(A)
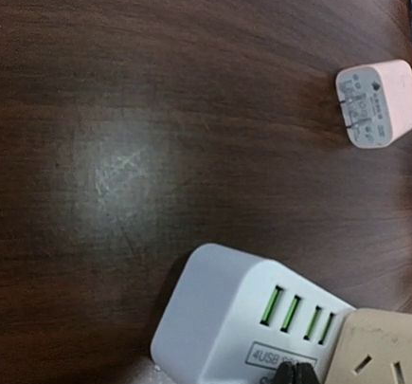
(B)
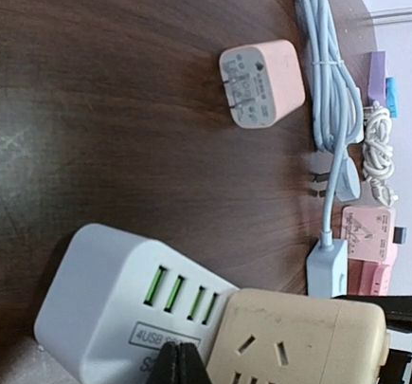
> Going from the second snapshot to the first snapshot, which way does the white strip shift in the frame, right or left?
right
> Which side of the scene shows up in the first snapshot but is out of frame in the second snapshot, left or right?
left
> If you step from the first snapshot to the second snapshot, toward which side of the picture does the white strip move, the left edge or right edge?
left edge
